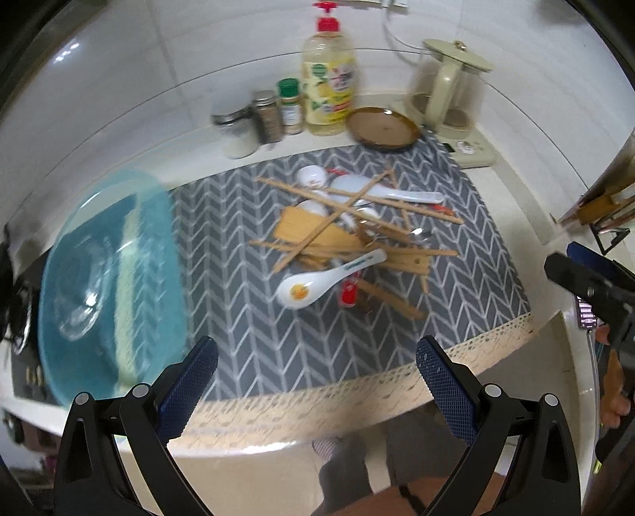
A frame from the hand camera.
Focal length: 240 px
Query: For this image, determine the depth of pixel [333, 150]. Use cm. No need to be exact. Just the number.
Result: 40
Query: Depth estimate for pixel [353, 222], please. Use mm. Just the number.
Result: 309
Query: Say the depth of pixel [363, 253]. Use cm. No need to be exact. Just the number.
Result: 29
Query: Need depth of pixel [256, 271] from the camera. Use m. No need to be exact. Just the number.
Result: 0.31
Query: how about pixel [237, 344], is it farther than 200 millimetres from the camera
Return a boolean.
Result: True
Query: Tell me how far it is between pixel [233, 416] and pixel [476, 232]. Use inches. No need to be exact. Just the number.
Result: 17
